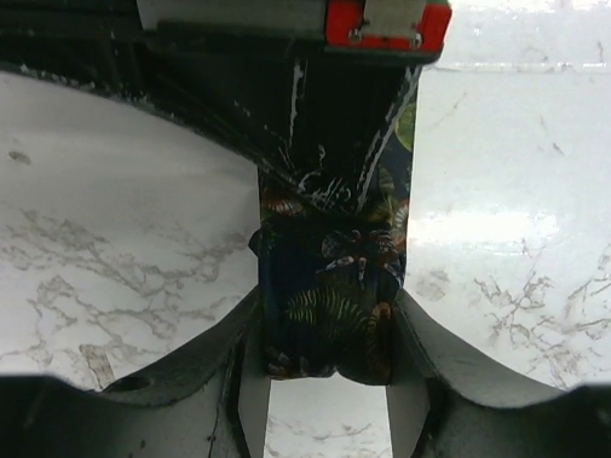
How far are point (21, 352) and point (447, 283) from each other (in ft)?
0.553

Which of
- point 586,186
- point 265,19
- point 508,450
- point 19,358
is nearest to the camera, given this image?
point 508,450

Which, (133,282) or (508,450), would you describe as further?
(133,282)

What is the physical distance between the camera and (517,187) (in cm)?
17.1

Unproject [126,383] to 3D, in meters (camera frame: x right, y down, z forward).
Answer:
(-0.028, 0.024, 0.076)

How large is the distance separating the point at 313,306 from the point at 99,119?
0.336 ft

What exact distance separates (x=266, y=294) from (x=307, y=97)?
0.052 meters

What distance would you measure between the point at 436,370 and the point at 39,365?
0.172 m

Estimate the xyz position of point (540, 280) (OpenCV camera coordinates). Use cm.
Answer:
(9.2, 2.0, 18.1)

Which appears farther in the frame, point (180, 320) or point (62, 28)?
point (180, 320)

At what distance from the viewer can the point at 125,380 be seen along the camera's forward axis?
0.078 m

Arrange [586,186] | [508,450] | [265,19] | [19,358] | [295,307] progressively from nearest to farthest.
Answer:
[508,450] → [265,19] → [295,307] → [586,186] → [19,358]

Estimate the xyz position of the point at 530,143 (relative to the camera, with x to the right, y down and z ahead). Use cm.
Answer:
(8.1, -3.1, 16.7)

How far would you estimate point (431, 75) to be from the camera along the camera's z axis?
0.162 meters

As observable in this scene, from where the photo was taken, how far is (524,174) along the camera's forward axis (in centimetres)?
17.0

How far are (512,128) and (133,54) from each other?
5.03 inches

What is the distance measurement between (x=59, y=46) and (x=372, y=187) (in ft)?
0.324

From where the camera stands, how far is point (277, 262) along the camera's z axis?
5.11 inches

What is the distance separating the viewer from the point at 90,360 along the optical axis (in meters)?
0.191

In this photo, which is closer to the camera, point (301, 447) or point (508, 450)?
point (508, 450)

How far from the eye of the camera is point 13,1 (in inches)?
3.19

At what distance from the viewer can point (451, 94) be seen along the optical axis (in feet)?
0.535

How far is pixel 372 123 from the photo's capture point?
120mm
